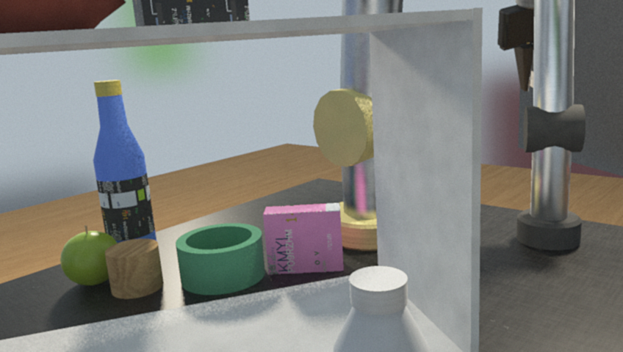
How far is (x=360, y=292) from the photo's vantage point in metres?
0.264

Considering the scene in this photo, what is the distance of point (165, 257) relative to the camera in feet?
2.262

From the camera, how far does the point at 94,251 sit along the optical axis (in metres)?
0.593

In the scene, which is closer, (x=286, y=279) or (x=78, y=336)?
(x=78, y=336)

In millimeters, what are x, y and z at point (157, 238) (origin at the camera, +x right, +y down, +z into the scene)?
(-222, 91, 761)

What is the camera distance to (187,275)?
22.79 inches

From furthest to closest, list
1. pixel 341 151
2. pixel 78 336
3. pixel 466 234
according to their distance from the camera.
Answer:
pixel 341 151
pixel 78 336
pixel 466 234

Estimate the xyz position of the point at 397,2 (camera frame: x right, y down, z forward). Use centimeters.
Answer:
(10.0, -20.2, 61.3)

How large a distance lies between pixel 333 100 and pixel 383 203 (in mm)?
165

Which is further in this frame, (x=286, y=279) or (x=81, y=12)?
(x=286, y=279)

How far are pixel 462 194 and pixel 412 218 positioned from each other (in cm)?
9.6

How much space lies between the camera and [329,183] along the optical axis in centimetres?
100.0

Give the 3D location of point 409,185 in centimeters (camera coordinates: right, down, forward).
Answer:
(9.0, 0.8, 48.3)

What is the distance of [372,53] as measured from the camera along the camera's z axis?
0.527m

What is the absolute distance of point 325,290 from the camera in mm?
548

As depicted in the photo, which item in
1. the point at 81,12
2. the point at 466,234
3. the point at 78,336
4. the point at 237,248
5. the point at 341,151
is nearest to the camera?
the point at 81,12

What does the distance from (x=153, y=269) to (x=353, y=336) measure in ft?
1.222

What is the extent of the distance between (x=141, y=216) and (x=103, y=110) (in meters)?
0.135

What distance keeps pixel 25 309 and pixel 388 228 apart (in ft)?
1.307

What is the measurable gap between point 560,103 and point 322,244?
31.6 centimetres

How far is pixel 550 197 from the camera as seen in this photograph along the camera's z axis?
2.034 feet

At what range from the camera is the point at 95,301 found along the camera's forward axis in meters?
0.577

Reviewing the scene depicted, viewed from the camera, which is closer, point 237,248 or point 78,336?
point 78,336
